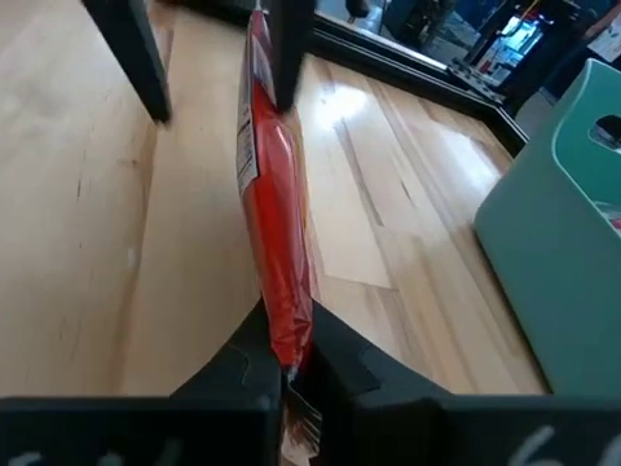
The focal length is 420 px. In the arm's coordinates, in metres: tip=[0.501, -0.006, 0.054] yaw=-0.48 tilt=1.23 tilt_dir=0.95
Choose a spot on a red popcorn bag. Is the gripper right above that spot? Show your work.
Red popcorn bag: at (272, 246)
Where the gripper would land: (219, 405)
Error right in the picture ~ -0.013 m (measured in the arm's xy plane; from this camera angle, the point appears right of the landing spot)
Error up in the picture ~ -0.002 m
Picture right, in the arm's axes = (cos(yaw), sin(yaw)) = (cos(-0.48), sin(-0.48)) = (0.887, -0.462)
Picture up, in the arm's axes = (-sin(yaw), cos(yaw)) = (0.462, 0.887)
Move = error right * picture right + error up * picture up = -0.013 * (0.887, -0.462) + (-0.002) * (0.462, 0.887) = (-0.012, 0.004) m
Goal = tip + move = (0.501, -0.006) + (-0.012, 0.004) = (0.489, -0.002) m
Distance to move = sqrt((-0.012)**2 + 0.004**2) = 0.013 m
Lined up (within 0.02 m)? 0.013 < 0.02, so yes
